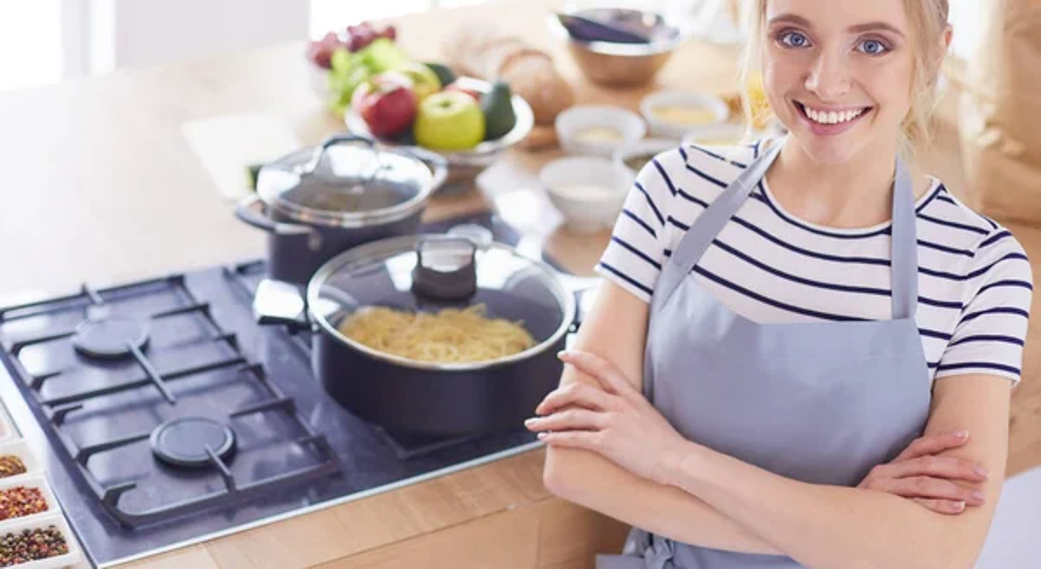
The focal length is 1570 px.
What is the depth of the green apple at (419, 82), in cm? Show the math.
Edge pixels: (406, 62), (434, 93)
Real span ≈ 6.6 cm
Apparent span = sqrt((434 - 406)^2 + (93 - 62)^2) = 42 px
Distance = focal length * real span / apparent span = 1570 * 6.6 / 42 = 246.7 cm
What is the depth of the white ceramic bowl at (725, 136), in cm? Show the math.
Edge pixels: (681, 140), (760, 133)
Real span ≈ 12.9 cm
Apparent span = sqrt((760 - 681)^2 + (140 - 133)^2) = 79 px
Distance = focal length * real span / apparent span = 1570 * 12.9 / 79 = 256.4 cm
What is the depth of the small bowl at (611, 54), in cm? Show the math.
Edge pixels: (560, 31), (681, 31)
Real span ≈ 21.5 cm
Apparent span = 681 - 560 = 121 px
Distance = focal length * real span / apparent span = 1570 * 21.5 / 121 = 279.0 cm
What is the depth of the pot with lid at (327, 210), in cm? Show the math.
Edge pixels: (268, 248), (445, 161)
Real span ≈ 26.0 cm
Apparent span = sqrt((445 - 268)^2 + (248 - 161)^2) = 197 px
Distance = focal length * real span / apparent span = 1570 * 26.0 / 197 = 207.2 cm
